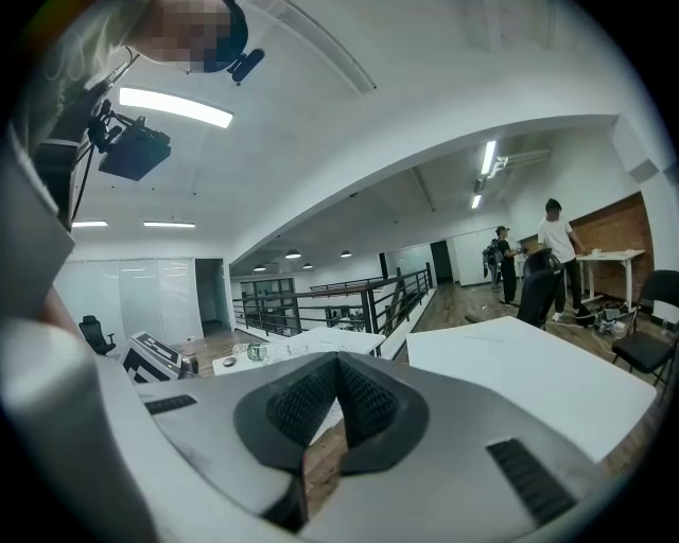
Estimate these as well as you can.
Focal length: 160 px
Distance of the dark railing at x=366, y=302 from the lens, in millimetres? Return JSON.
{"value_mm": 1649}
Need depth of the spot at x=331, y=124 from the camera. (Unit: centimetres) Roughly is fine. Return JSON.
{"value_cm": 173}
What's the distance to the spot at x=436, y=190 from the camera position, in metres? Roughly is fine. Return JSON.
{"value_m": 3.97}
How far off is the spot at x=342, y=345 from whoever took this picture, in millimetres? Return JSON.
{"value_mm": 785}
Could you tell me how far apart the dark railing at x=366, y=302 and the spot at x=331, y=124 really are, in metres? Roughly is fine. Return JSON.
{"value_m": 2.36}
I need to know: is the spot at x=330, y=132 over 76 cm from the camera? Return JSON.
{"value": true}
